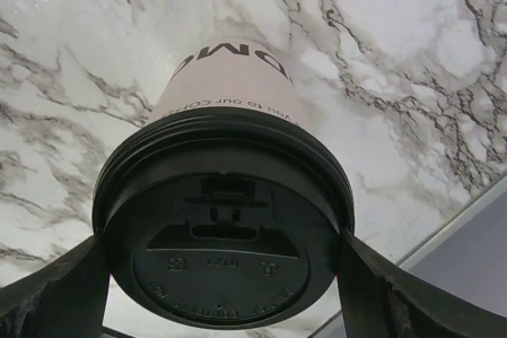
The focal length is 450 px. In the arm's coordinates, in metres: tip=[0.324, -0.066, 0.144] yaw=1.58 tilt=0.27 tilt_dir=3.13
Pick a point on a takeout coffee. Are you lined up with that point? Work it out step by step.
Takeout coffee: pixel (223, 227)
Where the gripper would land: (224, 243)
Error right in the picture ≈ 0.000 m
Error up in the picture ≈ 0.014 m
Picture right, in the arm's axes = (cos(yaw), sin(yaw)) = (cos(1.58), sin(1.58)) = (-0.009, 1.000)
Picture up, in the arm's axes = (-sin(yaw), cos(yaw)) = (-1.000, -0.009)
Move = error right × picture right + error up × picture up = 0.000 × (-0.009, 1.000) + 0.014 × (-1.000, -0.009) = (-0.014, 0.000) m
Goal = tip + move = (0.324, -0.066) + (-0.014, 0.000) = (0.310, -0.066) m
Distance to move = √((-0.014)² + 0.000²) = 0.014 m
Lined up (within 0.02 m)? 0.014 < 0.02, so yes
